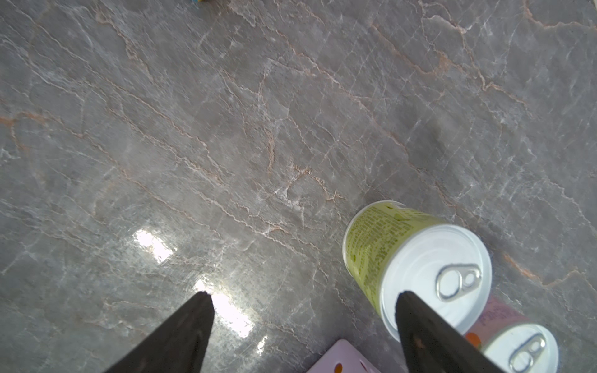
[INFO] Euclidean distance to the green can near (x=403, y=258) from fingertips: 0.07 meters
